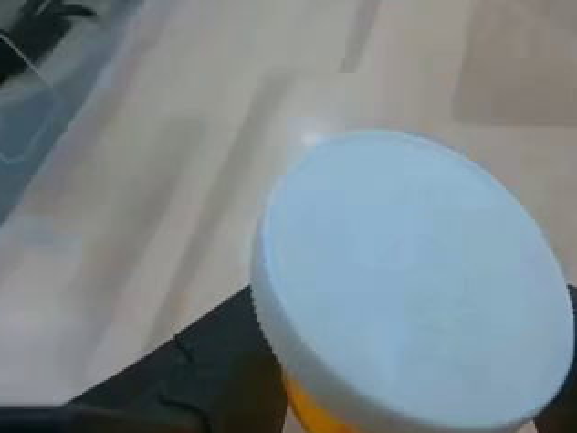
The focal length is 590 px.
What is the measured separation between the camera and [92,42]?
319 millimetres

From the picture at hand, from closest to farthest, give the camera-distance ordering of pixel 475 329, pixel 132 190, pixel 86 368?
1. pixel 475 329
2. pixel 86 368
3. pixel 132 190

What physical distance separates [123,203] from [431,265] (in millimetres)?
196

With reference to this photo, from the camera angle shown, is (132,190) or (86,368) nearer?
(86,368)

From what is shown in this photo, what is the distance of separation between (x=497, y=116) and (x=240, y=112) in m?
0.110

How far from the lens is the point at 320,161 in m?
0.082

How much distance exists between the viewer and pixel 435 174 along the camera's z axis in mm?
85

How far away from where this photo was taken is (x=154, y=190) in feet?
0.820

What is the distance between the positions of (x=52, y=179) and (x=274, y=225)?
228mm

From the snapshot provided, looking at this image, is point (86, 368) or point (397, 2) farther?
point (397, 2)

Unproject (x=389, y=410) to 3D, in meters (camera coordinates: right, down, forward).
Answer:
(0.011, 0.021, 0.064)

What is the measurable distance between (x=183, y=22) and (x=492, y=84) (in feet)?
0.565

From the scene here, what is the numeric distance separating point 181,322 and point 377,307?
149 millimetres

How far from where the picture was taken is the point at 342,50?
0.858 feet

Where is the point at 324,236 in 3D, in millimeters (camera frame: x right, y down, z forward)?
(5, 2, 74)

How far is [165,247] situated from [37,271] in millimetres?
55

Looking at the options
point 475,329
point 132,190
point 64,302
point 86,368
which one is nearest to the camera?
point 475,329

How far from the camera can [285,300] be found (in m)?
0.068

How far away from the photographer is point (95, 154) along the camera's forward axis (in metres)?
0.277

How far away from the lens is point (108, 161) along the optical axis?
0.270 metres

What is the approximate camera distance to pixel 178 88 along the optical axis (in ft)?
0.937

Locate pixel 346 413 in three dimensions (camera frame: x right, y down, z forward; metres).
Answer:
(0.007, 0.022, 0.067)
